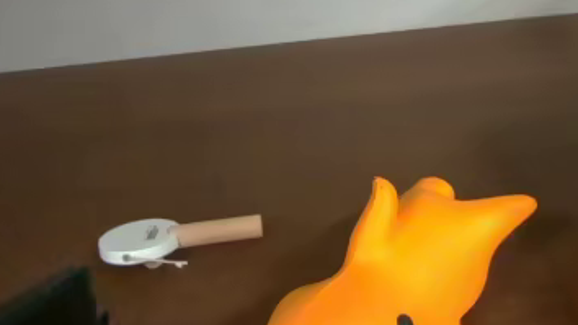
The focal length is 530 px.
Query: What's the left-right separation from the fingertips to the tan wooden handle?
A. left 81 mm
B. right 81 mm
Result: A
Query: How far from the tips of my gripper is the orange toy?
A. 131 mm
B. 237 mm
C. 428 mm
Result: A
